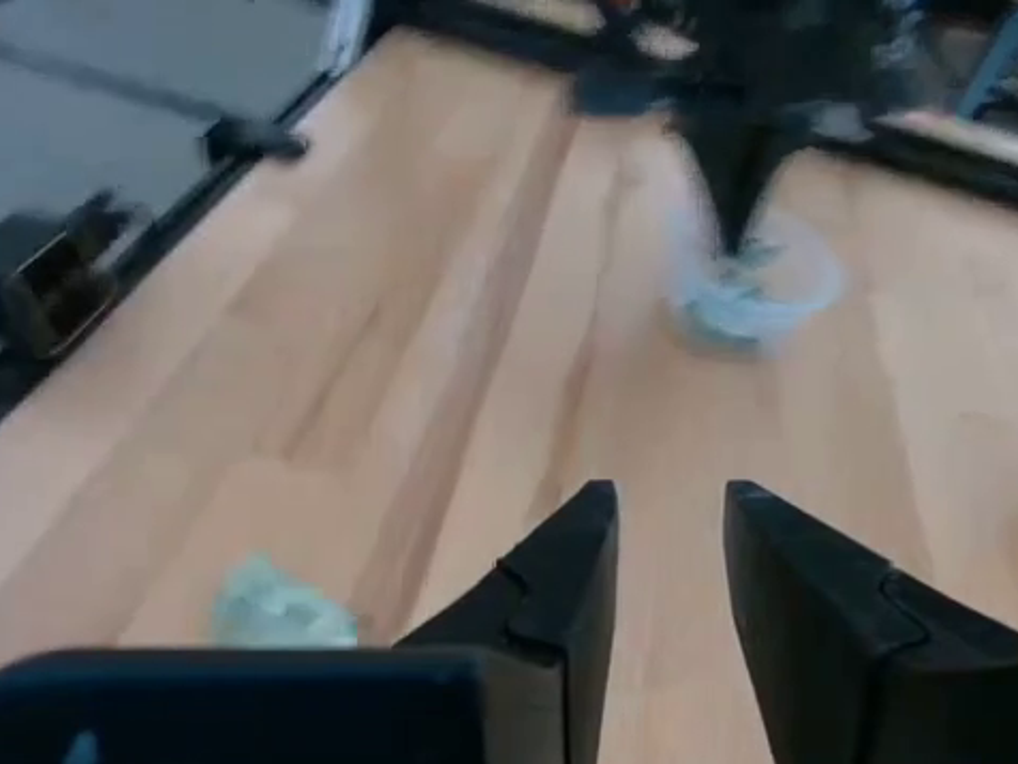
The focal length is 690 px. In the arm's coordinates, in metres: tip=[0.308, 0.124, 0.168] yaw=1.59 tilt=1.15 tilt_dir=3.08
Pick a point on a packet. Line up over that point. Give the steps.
Packet: pixel (281, 604)
Where the gripper would land: below the picture
Error right in the picture ≈ -0.100 m
Error up in the picture ≈ 0.058 m
Picture right, in the arm's axes = (cos(yaw), sin(yaw)) = (cos(1.59), sin(1.59)) = (-0.019, 1.000)
Picture up, in the arm's axes = (-sin(yaw), cos(yaw)) = (-1.000, -0.019)
Move = error right × picture right + error up × picture up = -0.100 × (-0.019, 1.000) + 0.058 × (-1.000, -0.019) = (-0.056, -0.101) m
Goal = tip + move = (0.308, 0.124) + (-0.056, -0.101) = (0.252, 0.023) m
Distance to move = √((-0.056)² + (-0.101)²) = 0.115 m
Lined up before moving (within 0.02 m)? 0.115 ≥ 0.02, so no
